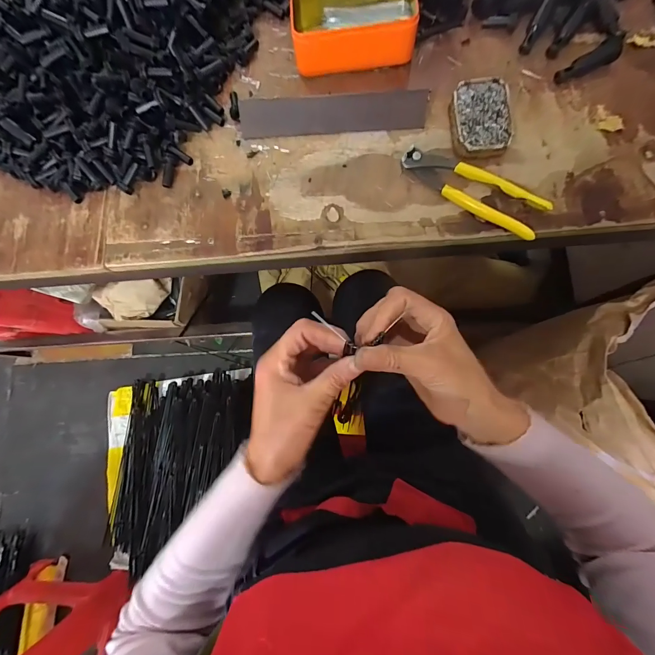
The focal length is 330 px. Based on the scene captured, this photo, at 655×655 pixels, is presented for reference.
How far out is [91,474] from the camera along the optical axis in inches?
42.80

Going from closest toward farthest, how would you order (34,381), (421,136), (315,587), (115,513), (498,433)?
(315,587)
(498,433)
(421,136)
(115,513)
(34,381)

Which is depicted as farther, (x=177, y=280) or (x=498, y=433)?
(x=177, y=280)

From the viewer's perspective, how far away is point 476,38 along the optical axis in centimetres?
39.9

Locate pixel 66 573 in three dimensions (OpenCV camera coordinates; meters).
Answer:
(-0.810, 0.763, 1.015)

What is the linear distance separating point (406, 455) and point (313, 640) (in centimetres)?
30.9

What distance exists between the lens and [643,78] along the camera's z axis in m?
0.372

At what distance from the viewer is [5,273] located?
15.79 inches

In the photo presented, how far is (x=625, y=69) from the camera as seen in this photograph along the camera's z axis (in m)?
0.376

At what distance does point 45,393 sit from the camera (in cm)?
111.7

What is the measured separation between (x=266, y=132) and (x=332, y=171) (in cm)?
9.6

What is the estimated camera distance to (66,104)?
0.393 meters

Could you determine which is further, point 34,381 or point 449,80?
point 34,381

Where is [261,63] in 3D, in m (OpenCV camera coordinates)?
(-0.085, -0.341, 0.423)

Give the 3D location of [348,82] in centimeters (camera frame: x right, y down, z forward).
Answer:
(2.6, -30.5, 40.8)

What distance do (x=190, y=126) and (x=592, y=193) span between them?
470mm

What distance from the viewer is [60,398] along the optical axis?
1.095 metres

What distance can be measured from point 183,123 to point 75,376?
1.048m

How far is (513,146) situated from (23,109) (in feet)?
1.905

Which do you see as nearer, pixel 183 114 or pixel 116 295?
pixel 183 114

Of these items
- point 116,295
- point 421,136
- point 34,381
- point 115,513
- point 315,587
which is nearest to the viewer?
point 315,587

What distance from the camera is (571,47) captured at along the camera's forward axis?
0.387 m

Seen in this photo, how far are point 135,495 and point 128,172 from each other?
3.293 feet
